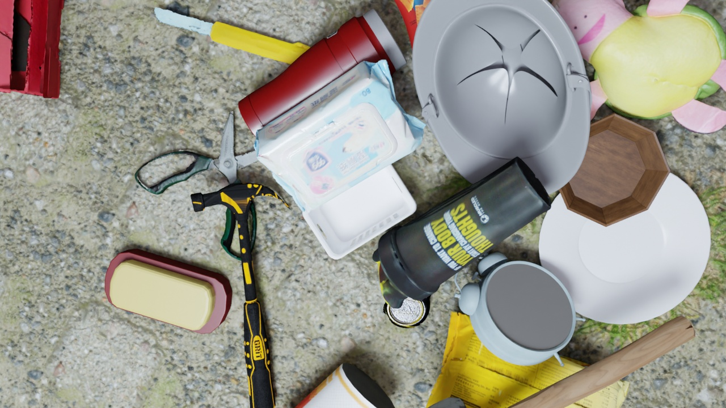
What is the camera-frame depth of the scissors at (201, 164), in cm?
70.1
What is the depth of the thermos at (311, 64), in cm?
63.7
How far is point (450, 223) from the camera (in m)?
0.569
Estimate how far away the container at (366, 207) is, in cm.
66.9
